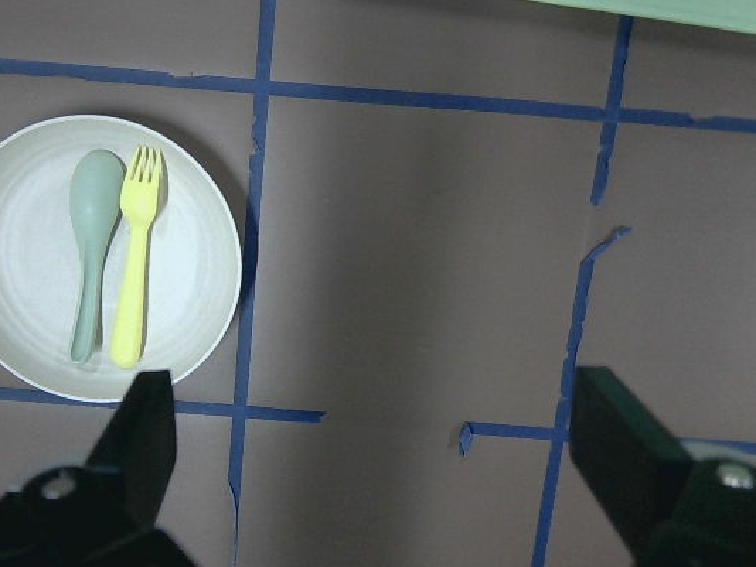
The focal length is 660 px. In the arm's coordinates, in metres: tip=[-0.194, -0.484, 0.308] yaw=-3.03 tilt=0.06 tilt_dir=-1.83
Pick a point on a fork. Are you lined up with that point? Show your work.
Fork: at (139, 195)
Going straight down, the gripper lands at: (340, 212)
Error right in the picture ≈ -0.136 m
Error up in the picture ≈ 0.016 m
Picture right, in the arm's axes = (cos(yaw), sin(yaw)) = (cos(-3.03), sin(-3.03)) = (-0.994, -0.111)
Picture up, in the arm's axes = (-sin(yaw), cos(yaw)) = (0.111, -0.994)
Move = error right × picture right + error up × picture up = -0.136 × (-0.994, -0.111) + 0.016 × (0.111, -0.994) = (0.137, -0.001) m
Target = tip + move = (-0.194, -0.484) + (0.137, -0.001) = (-0.057, -0.485) m
Length of the move = √(0.137² + (-0.001)²) = 0.137 m
Lined up (within 0.02 m)? 0.137 ≥ 0.02, so no
